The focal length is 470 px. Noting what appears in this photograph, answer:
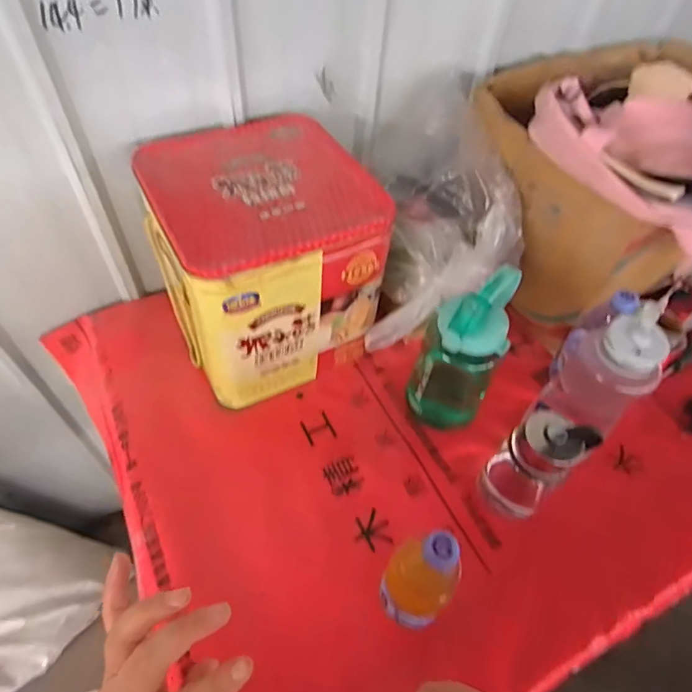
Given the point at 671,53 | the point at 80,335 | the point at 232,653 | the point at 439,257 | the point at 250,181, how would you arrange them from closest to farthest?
1. the point at 232,653
2. the point at 250,181
3. the point at 439,257
4. the point at 80,335
5. the point at 671,53

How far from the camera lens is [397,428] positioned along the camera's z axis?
0.727 m

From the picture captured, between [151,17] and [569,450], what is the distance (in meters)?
0.700

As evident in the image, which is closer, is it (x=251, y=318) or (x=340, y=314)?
(x=251, y=318)

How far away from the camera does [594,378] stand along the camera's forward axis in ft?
1.910

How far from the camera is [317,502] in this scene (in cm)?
63.4

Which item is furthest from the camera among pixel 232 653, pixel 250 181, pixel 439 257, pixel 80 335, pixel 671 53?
pixel 671 53

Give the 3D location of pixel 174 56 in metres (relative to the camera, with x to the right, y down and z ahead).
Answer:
(-0.218, -0.369, 0.602)

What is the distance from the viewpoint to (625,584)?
61.8cm

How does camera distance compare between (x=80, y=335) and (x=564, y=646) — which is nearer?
(x=564, y=646)

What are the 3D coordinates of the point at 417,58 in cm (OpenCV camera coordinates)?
(11.6, -46.4, 76.3)

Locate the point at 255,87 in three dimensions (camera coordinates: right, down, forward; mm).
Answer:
(-132, -376, 689)

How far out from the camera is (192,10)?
0.574m

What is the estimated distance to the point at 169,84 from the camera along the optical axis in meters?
0.624

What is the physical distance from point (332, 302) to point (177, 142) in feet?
0.990

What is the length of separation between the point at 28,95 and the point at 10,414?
76.6 cm

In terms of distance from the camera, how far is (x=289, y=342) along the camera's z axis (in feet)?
2.128

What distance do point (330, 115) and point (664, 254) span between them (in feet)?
1.804

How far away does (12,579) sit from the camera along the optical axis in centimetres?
105.4

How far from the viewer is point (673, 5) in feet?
3.104

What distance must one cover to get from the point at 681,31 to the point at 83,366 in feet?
4.483

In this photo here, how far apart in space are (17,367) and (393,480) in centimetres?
69.5

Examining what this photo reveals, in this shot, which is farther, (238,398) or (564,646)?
(238,398)
